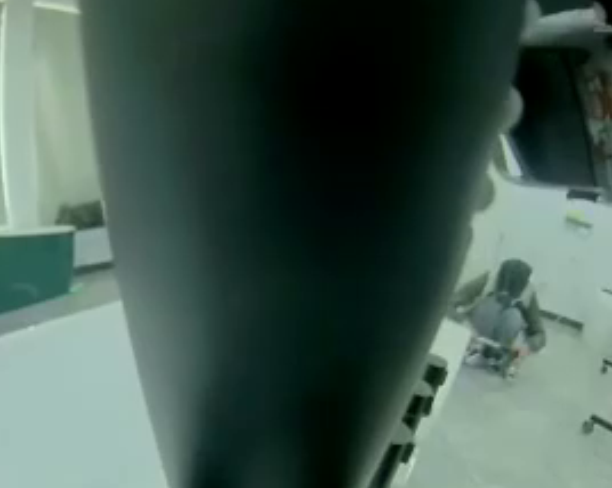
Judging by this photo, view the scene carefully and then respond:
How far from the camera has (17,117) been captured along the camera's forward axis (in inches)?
96.61

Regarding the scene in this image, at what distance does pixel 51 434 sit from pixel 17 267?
2085 mm

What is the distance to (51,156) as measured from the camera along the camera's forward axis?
2.777 m

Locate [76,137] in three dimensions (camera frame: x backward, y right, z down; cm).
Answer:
(-298.4, -212.0, -115.5)

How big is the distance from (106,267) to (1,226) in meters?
1.150

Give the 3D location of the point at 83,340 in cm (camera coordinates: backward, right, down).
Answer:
(-64.7, -49.3, 19.4)

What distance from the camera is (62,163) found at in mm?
2888

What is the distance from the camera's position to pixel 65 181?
2.923 m

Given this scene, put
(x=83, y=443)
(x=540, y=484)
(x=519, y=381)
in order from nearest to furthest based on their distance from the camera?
1. (x=83, y=443)
2. (x=540, y=484)
3. (x=519, y=381)

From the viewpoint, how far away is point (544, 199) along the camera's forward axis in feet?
11.932

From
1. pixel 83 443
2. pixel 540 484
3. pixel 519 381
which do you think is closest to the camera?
pixel 83 443

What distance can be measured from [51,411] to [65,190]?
121.44 inches

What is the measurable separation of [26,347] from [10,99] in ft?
10.065

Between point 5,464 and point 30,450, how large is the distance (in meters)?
0.063

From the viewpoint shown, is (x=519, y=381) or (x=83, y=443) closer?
(x=83, y=443)

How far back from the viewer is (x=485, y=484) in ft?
3.389

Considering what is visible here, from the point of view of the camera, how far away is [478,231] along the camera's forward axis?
3990mm

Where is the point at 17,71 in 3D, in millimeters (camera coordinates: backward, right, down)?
(-2400, -2335, -1692)

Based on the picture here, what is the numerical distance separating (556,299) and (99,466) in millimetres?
4457

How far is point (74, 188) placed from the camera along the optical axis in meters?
3.004

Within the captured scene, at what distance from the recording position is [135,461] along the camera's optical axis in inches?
28.40
